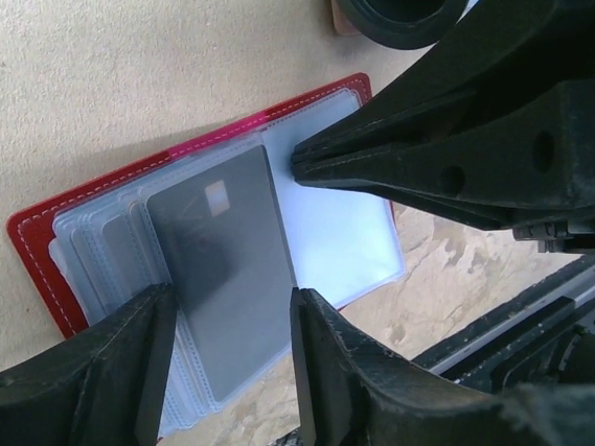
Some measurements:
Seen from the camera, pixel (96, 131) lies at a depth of 14.2 cm.
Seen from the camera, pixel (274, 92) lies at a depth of 18.3 cm.
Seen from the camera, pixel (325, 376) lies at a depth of 9.2 cm.
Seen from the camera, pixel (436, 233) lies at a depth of 27.5 cm.
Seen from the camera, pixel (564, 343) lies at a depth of 39.1 cm.
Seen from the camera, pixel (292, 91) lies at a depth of 18.8 cm.
